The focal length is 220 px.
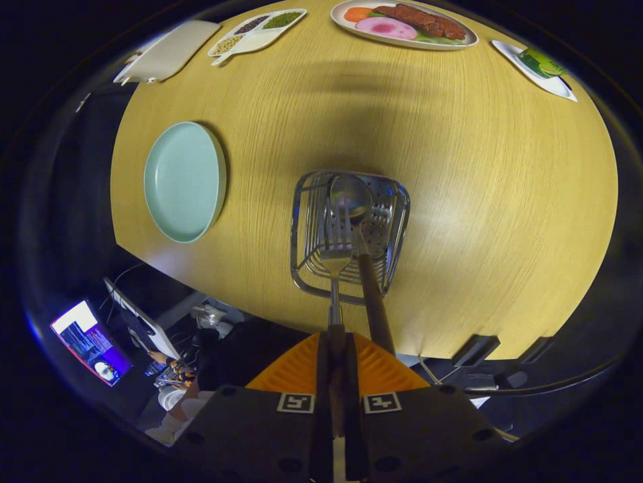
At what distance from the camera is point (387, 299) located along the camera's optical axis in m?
0.271

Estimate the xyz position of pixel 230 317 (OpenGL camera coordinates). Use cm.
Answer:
(-39.9, -36.9, -84.0)

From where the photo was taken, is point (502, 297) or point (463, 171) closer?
point (463, 171)

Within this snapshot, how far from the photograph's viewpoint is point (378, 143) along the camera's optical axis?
0.683 feet

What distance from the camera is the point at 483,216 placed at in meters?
0.198

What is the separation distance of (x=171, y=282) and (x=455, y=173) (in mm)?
1257

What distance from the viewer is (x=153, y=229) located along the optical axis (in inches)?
14.32

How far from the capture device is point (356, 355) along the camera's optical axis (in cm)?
10.1

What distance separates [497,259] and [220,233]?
387 millimetres

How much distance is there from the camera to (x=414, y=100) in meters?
0.176

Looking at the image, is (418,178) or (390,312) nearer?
(418,178)

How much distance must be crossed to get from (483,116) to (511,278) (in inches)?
9.40

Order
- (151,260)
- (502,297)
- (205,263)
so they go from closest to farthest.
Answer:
(502,297) → (205,263) → (151,260)

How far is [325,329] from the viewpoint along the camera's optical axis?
1.035 ft

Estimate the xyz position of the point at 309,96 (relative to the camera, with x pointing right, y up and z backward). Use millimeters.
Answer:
(-19, 197, -207)

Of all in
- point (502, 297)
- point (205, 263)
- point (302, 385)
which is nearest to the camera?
point (302, 385)

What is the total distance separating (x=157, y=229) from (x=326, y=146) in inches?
14.85

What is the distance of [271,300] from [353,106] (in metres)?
0.325

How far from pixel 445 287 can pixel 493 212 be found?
0.123 m

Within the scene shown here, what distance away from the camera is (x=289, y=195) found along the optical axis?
25.9 centimetres

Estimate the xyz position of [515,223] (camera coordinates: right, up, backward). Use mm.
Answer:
(229, 29, -184)

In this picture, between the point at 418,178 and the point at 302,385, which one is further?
the point at 418,178

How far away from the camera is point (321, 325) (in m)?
0.315
